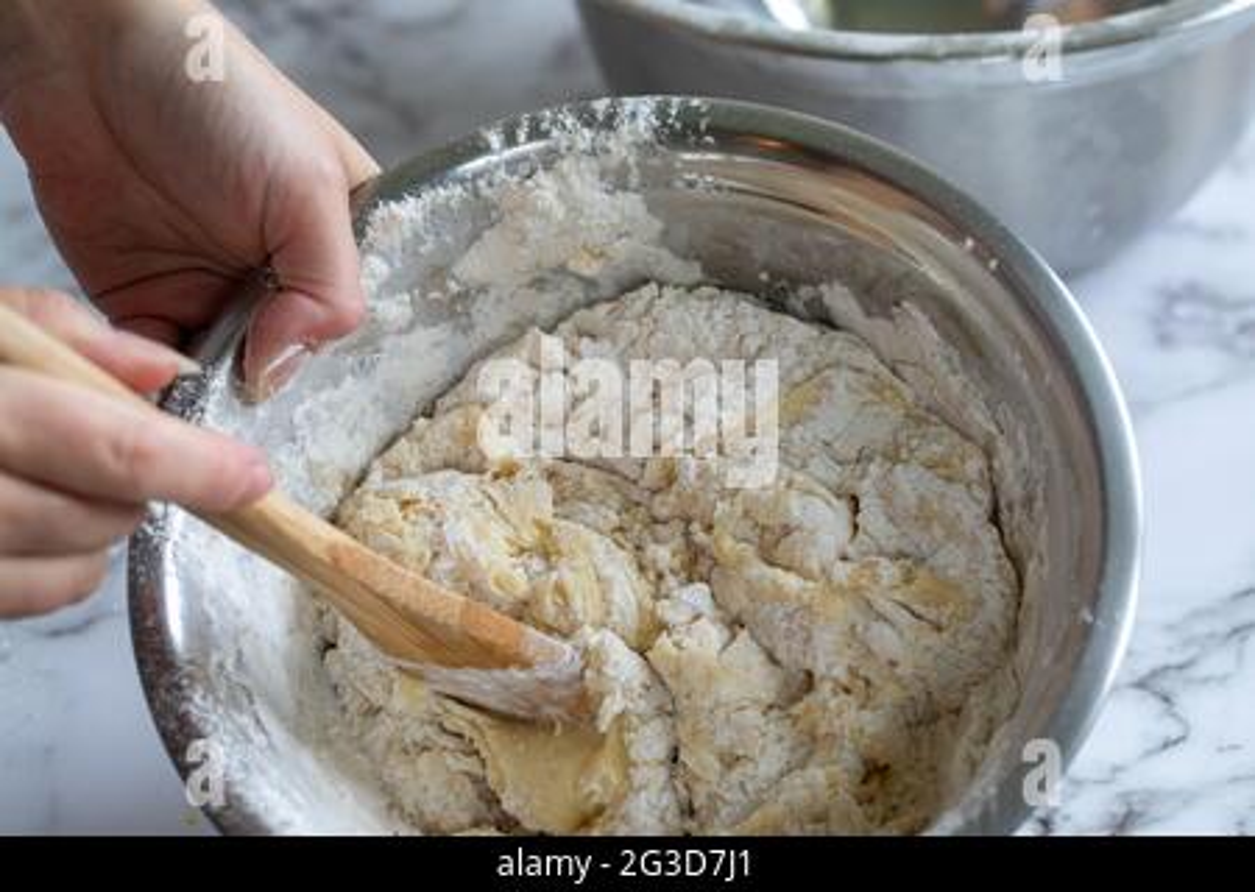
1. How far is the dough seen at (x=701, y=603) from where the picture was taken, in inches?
25.0 inches
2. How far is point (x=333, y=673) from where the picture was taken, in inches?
25.4 inches
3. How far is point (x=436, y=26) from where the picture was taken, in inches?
33.8 inches
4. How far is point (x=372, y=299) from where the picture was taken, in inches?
26.2 inches
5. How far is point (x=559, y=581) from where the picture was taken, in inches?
25.1 inches
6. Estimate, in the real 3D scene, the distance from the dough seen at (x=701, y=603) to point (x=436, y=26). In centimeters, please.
30.8 centimeters
